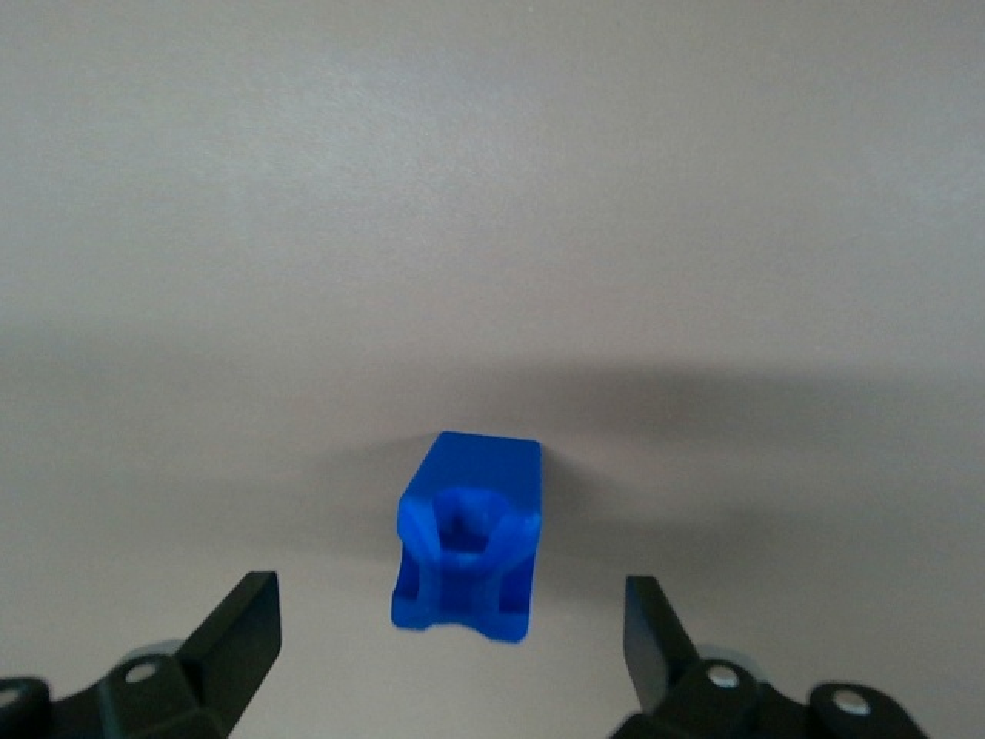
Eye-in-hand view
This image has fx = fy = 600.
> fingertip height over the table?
112 mm
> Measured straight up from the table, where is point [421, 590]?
85 mm
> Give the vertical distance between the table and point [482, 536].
80 mm
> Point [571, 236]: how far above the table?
0 mm
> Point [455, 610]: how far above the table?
90 mm
